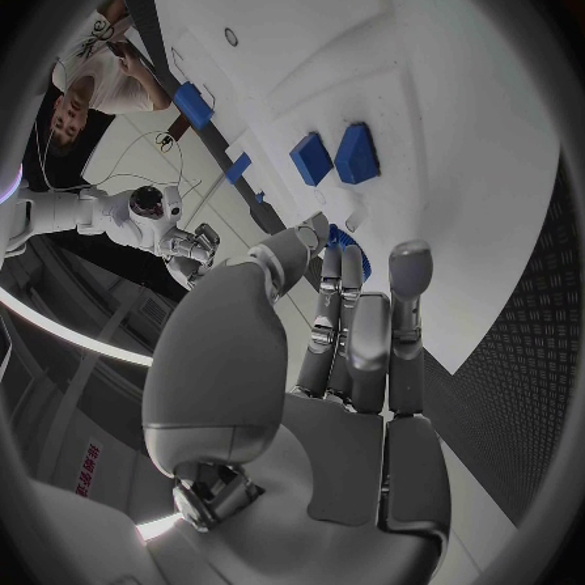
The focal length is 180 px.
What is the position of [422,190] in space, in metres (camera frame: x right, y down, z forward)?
(0.059, -0.037, 0.063)

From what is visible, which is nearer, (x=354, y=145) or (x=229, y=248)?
(x=354, y=145)

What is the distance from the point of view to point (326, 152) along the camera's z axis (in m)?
0.095

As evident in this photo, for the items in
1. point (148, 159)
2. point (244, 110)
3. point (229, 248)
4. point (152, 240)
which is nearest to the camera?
point (244, 110)

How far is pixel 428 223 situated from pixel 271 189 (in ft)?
0.677

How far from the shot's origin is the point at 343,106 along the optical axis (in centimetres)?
6.1

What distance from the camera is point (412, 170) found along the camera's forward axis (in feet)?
0.188

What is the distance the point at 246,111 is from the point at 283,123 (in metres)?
0.073

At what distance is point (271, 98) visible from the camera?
0.102 meters

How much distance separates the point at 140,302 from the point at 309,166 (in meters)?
2.909

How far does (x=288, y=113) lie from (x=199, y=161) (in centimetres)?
152.1

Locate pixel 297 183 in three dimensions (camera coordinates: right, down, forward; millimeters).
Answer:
(6, -97, 185)

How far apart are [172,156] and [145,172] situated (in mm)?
221

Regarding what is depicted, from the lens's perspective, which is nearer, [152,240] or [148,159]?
[152,240]

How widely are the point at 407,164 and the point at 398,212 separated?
0.127 feet

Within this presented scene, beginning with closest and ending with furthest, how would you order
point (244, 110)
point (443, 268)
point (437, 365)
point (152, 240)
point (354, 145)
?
point (354, 145) < point (443, 268) < point (244, 110) < point (437, 365) < point (152, 240)

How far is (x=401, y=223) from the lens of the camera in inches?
3.77

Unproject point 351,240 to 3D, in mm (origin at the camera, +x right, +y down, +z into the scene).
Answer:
(58, -42, 169)

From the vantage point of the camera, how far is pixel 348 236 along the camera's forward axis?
171mm

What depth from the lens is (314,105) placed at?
73 mm

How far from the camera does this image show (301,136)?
0.335 feet

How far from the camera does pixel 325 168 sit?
10.0 cm

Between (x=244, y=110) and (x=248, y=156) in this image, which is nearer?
(x=244, y=110)
